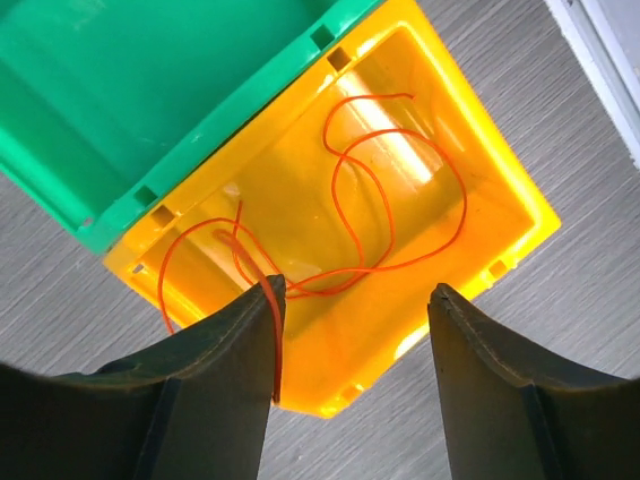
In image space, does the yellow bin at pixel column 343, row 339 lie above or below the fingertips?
Below

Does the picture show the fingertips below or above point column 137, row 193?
Below

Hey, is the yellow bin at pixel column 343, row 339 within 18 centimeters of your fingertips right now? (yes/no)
Yes

